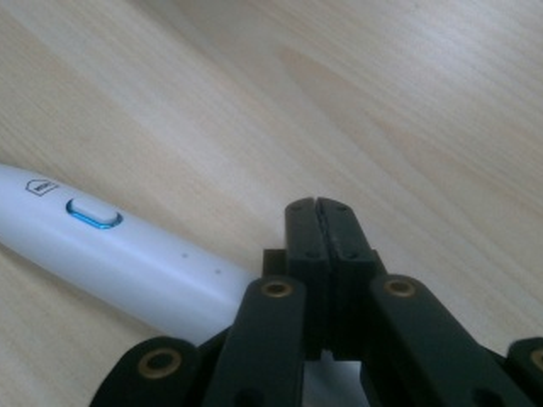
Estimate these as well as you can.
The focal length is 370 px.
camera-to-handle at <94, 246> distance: 3.5 inches
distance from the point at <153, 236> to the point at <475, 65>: 6.1 inches
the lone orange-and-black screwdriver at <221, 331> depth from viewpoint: not in view
